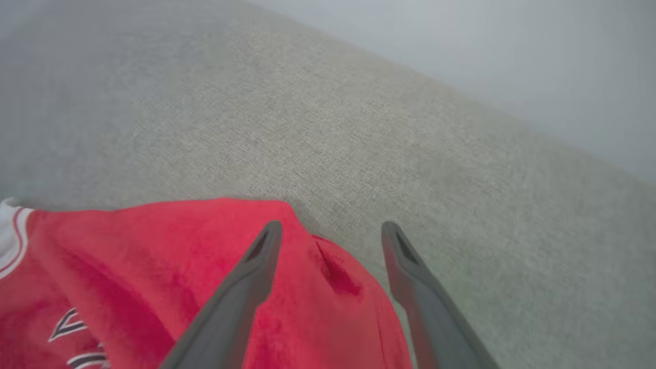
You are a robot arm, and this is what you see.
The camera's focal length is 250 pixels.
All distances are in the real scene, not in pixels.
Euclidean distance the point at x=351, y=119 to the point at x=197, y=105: 5.5 in
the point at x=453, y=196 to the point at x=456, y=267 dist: 2.1 in
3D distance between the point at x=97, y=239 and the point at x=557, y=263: 12.5 in
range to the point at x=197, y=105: 8.9 in
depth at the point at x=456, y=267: 6.7 in
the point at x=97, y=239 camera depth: 6.6 in
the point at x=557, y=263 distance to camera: 6.8 in
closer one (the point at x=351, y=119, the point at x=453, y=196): the point at x=453, y=196
